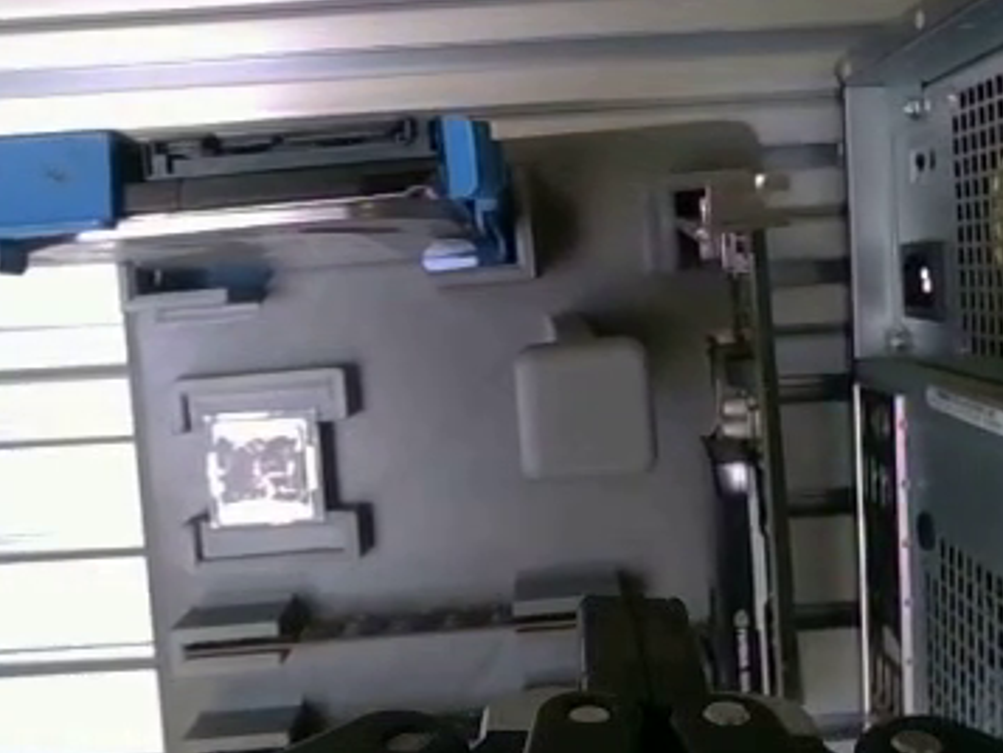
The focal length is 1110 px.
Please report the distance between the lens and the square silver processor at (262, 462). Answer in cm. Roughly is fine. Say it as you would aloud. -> Thirty-six centimetres.
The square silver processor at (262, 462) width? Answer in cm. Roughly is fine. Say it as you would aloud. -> Four centimetres.
